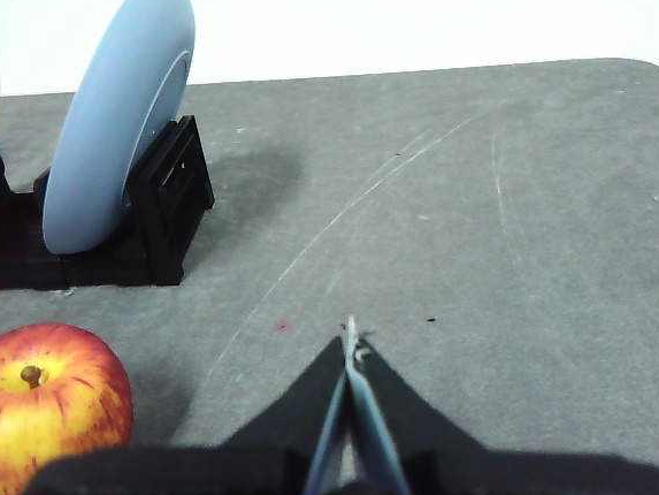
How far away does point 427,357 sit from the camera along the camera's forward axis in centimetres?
28.5

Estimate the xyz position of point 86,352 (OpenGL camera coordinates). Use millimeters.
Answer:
(-102, -44, -224)

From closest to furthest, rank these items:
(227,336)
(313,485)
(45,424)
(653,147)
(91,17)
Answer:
(313,485)
(45,424)
(227,336)
(653,147)
(91,17)

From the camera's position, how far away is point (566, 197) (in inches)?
16.45

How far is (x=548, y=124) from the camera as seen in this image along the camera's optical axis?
545 mm

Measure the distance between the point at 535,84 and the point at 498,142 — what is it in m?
0.202

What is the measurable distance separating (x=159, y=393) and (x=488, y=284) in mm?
207

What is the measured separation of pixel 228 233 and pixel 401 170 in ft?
0.567

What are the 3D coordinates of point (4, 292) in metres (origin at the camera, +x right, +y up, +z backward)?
(-0.221, -0.031, -0.364)

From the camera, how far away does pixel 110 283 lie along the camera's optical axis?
36.1cm

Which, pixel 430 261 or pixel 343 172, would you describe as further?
pixel 343 172

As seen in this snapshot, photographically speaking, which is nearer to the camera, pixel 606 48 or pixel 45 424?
pixel 45 424

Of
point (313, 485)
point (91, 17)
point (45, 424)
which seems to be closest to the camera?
point (313, 485)

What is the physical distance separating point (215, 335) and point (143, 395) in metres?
0.052

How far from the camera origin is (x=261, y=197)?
45.5 centimetres

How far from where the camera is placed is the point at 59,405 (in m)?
0.201

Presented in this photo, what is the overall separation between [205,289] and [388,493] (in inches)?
11.31

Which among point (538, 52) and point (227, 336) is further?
point (538, 52)

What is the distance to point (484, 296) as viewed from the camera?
0.323 metres

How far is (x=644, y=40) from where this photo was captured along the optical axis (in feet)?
2.282

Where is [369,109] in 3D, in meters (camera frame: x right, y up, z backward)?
(0.048, 0.165, -0.621)

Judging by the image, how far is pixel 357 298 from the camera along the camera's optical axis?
1.089ft

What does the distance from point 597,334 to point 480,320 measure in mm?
64
